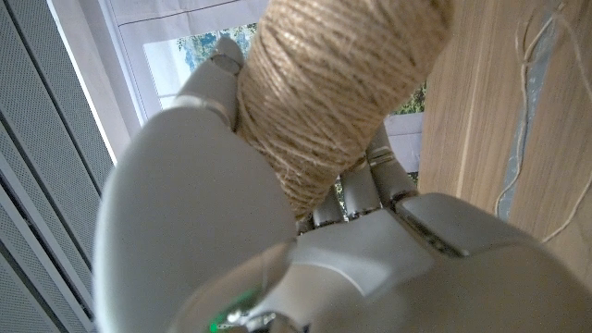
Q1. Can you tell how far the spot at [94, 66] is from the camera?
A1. 0.555m

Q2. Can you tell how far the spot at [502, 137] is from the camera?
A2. 0.283m

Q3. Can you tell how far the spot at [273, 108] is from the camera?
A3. 0.074m

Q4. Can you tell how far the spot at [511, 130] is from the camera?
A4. 0.270m

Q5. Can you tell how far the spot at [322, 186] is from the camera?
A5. 0.090m

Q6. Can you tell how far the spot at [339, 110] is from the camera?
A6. 0.071m

